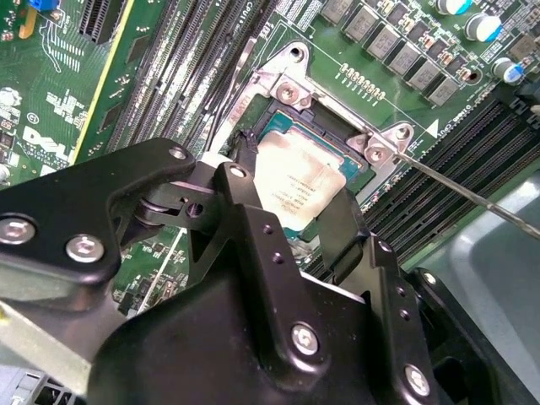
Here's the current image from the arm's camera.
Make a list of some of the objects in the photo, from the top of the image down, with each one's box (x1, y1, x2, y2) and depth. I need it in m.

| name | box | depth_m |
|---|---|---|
| green motherboard | [0, 0, 540, 313] | 0.138 |
| silver cylindrical capacitor | [465, 13, 502, 42] | 0.113 |
| metal CPU socket bracket | [211, 41, 414, 201] | 0.130 |
| silver cylindrical capacitor | [491, 57, 524, 85] | 0.120 |
| black memory slot | [364, 94, 540, 262] | 0.142 |

